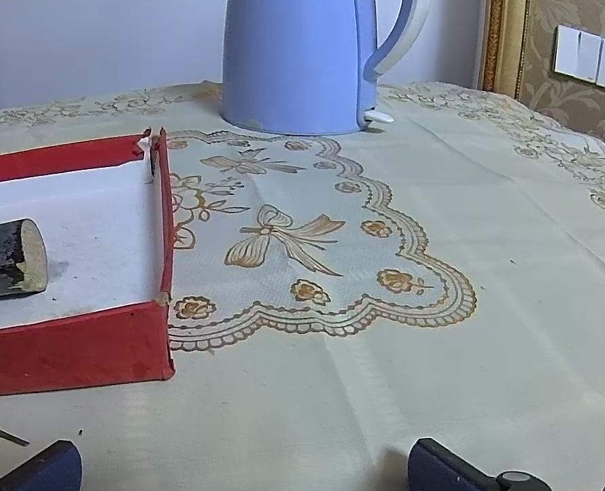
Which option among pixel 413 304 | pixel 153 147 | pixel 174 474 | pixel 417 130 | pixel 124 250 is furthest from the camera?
pixel 417 130

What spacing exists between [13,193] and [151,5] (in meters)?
0.89

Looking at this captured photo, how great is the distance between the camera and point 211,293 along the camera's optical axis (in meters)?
0.23

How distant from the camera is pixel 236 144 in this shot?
1.360 ft

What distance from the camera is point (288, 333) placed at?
0.673 feet

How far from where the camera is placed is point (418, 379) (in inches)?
7.34

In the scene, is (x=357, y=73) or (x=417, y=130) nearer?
(x=357, y=73)

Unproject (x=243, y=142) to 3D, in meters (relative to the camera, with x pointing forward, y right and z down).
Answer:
(0.425, -0.049, -0.088)

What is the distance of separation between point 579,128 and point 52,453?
3.199 ft

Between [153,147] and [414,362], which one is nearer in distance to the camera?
[414,362]

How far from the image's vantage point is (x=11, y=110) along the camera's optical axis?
21.87 inches

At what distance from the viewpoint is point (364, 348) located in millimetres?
201

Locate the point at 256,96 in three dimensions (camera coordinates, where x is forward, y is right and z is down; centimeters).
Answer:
(45.3, -3.9, -13.8)

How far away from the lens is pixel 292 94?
1.458 ft

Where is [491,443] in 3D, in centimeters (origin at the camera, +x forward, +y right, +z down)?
(15.9, 6.8, 6.6)

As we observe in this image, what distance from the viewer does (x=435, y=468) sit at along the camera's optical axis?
4.33 inches

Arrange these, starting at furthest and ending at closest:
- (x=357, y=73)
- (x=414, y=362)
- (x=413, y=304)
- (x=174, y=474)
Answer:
(x=357, y=73) > (x=413, y=304) > (x=414, y=362) > (x=174, y=474)

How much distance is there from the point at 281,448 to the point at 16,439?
91 mm

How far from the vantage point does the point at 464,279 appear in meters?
0.25

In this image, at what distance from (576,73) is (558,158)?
44.7 centimetres

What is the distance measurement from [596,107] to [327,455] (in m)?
0.91

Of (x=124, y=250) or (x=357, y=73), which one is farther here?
(x=357, y=73)

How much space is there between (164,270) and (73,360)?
47 mm
